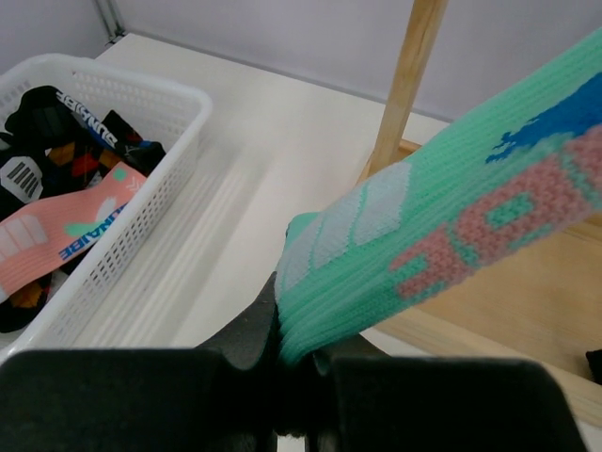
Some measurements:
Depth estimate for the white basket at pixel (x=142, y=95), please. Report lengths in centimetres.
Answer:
46.0 centimetres.
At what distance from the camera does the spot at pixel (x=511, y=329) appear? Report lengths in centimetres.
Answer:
38.8 centimetres.
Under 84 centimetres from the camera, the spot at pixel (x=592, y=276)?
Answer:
Yes.
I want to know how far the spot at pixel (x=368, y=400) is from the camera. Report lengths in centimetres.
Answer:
3.2 centimetres.
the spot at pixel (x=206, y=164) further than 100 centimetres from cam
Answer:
No.
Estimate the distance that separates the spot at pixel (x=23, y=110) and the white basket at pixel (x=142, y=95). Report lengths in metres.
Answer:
0.132 metres.
